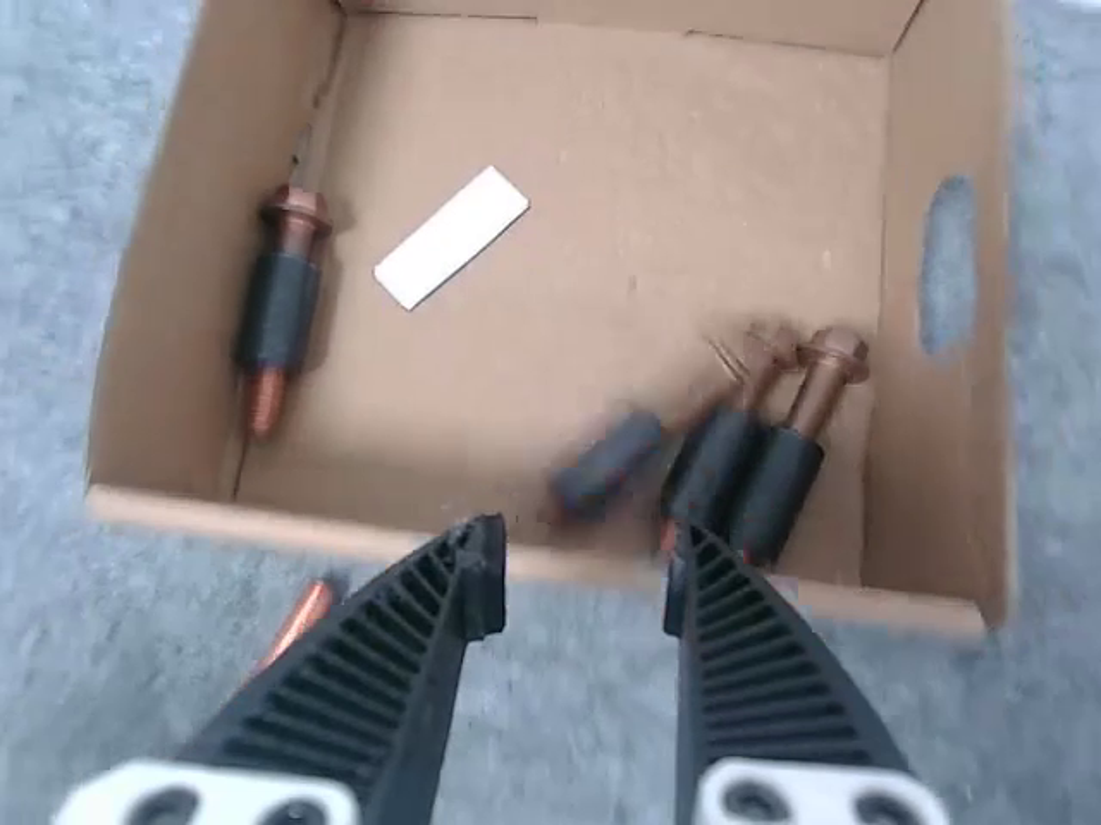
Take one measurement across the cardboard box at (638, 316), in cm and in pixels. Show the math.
Actual size ≈ 19.9 cm
Edges: (110, 316), (1005, 316)
Size in pixels = 1005 − 110 = 895 px
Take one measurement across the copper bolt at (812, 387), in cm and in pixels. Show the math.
Actual size ≈ 3.0 cm
Edges: (787, 416), (858, 334)
Size in pixels = √((858 − 787)² + (416 − 334)²) = 108 px
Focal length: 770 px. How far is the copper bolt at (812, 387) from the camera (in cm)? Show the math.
Depth = focal length × actual size ÷ size in pixels = 770 × 3.0 ÷ 108 = 21.4 cm
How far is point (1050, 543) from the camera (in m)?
0.22
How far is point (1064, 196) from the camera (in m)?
0.24
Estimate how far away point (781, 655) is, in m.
0.10
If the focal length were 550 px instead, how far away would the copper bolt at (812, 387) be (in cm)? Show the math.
Depth = focal length × actual size ÷ size in pixels = 550 × 3.0 ÷ 108 = 15.3 cm
